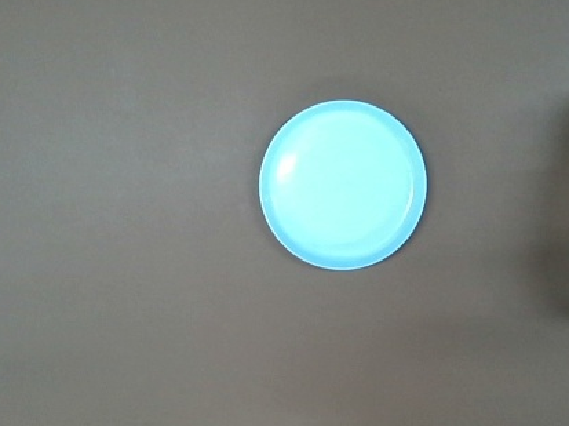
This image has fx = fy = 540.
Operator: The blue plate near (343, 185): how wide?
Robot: 186 mm wide.
